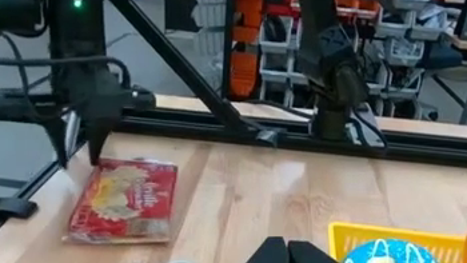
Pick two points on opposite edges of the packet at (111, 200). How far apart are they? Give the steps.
True size ≈ 10.1 cm
Opposite edges: (79, 199), (172, 204)
Size in pixels = √((172 - 79)² + (204 - 199)²) = 93 px
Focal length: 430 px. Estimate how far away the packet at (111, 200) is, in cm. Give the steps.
Depth = focal length × true size / size in pixels = 430 × 10.1 / 93 = 46.7 cm
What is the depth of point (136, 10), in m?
0.566
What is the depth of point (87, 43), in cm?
45.5
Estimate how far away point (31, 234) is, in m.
0.432
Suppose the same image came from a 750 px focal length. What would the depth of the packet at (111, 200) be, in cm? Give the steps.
Depth = focal length × true size / size in pixels = 750 × 10.1 / 93 = 81.5 cm
